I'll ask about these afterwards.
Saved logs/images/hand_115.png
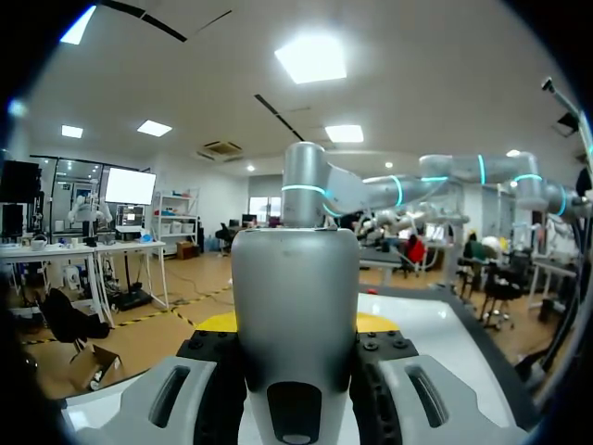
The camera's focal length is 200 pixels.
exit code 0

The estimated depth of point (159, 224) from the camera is 11.4 feet.
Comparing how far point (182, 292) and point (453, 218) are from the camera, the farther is point (182, 292).
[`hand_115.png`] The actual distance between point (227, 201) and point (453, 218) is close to 17.8 feet.
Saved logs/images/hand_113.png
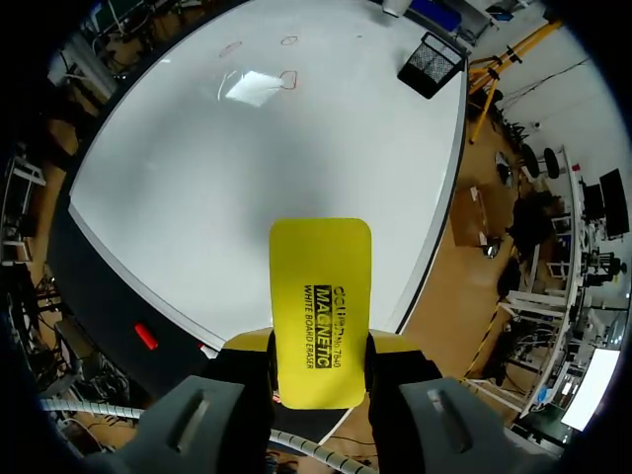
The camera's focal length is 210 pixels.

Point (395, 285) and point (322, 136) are 0.7 feet apart.
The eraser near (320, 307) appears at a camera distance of 0.3 feet.
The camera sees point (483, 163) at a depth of 4.2 feet.
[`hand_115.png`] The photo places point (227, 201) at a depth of 17.9 feet.
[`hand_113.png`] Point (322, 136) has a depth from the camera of 0.8 feet.
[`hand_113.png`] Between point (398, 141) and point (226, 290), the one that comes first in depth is point (226, 290).
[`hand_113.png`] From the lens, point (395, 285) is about 0.8 feet away.
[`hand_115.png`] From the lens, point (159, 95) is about 5.5 feet away.
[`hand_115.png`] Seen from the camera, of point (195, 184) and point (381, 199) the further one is point (195, 184).
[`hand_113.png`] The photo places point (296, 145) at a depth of 0.7 feet.
